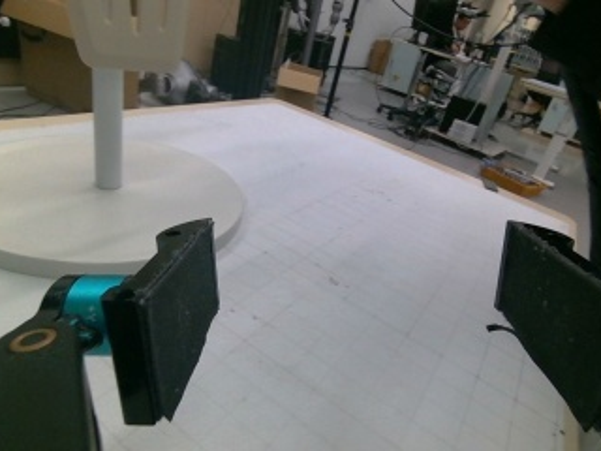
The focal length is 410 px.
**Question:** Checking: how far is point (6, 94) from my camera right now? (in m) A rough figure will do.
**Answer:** Roughly 2.13 m from the viewpoint.

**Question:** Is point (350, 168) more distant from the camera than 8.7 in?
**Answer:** yes

